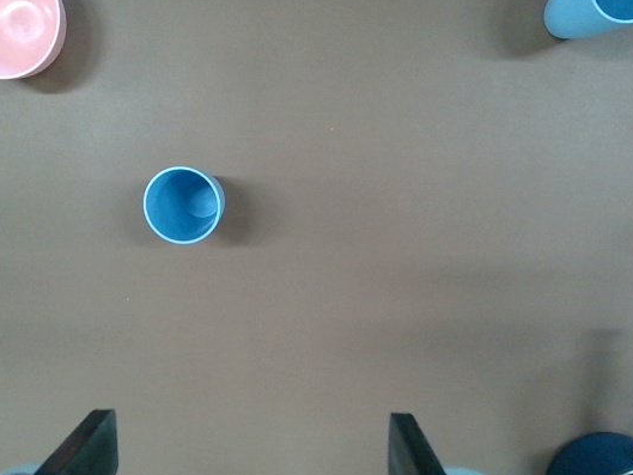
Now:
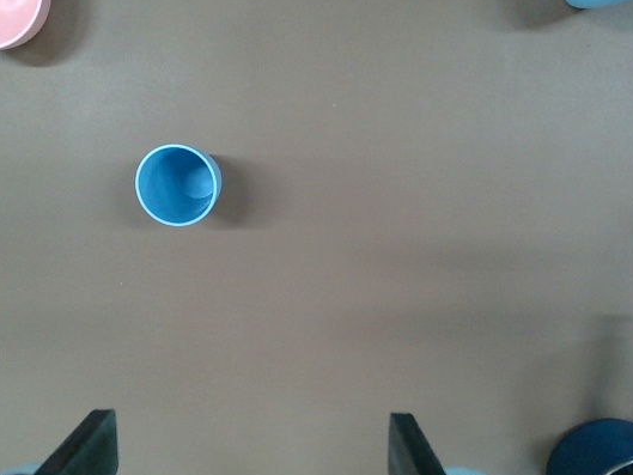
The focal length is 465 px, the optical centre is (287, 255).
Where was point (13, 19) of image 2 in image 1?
[30, 50]
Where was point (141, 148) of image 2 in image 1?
[149, 170]
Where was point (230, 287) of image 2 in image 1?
[232, 303]
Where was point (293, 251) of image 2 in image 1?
[294, 268]
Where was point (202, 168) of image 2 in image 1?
[207, 188]
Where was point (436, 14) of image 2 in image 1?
[427, 44]
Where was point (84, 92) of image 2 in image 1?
[95, 117]
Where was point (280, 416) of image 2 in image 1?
[281, 430]
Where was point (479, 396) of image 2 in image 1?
[475, 410]
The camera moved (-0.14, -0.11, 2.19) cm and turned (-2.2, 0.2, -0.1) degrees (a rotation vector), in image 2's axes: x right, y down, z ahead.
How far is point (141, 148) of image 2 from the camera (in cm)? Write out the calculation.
Match in image 1: (149, 170)
Lens distortion: small
With the camera's turn undone = (149, 170) rotated by (2.2, -0.2, 0.1) degrees = (146, 151)
Disparity in x = 146 - 141 = 5 px, too small to triangulate
Depth by eye ≈ 54.1 cm
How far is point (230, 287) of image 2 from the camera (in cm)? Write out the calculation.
Match in image 1: (232, 303)
Lens distortion: small
With the camera's turn undone = (232, 303) rotated by (2.2, -0.2, 0.1) degrees = (230, 285)
Disparity in y = 285 - 287 = -2 px, too small to triangulate
Depth by eye ≈ 58.1 cm
